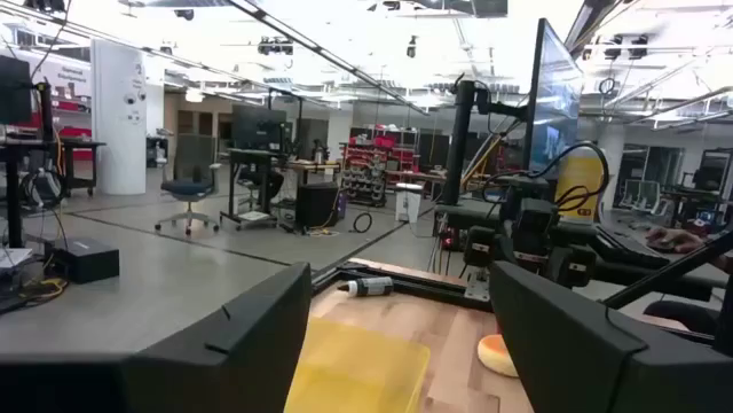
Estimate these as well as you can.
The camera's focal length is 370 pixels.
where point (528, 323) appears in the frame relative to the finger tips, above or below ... below
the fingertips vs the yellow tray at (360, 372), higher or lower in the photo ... higher
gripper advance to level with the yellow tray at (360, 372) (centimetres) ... 28.9
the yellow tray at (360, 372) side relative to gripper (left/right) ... left
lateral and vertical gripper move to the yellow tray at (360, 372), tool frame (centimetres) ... left: 2.4 and down: 31.1
